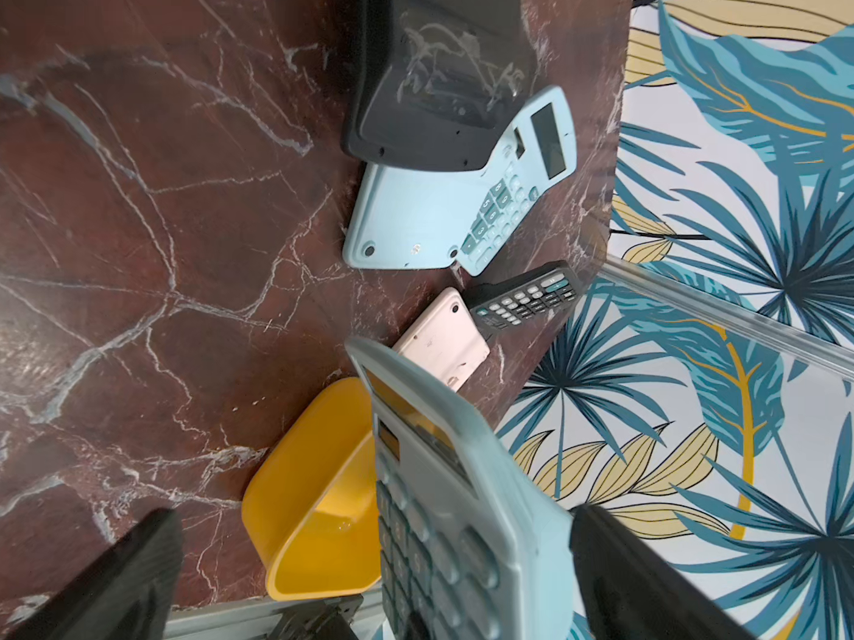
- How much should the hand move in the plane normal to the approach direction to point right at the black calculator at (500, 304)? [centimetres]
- Right 13.4 centimeters, then down 12.1 centimeters.
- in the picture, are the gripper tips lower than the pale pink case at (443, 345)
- Yes.
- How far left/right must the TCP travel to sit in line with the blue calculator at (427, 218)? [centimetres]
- Right 3.8 centimeters.
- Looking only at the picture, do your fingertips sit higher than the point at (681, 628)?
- Yes.
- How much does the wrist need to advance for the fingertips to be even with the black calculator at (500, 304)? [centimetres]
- 32.3 centimeters.
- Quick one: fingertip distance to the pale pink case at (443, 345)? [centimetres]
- 32.6 centimeters.
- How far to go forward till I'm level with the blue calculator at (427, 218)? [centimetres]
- 23.0 centimeters.
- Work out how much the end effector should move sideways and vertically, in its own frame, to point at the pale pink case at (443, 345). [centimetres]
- Right 6.9 centimeters, then down 14.4 centimeters.
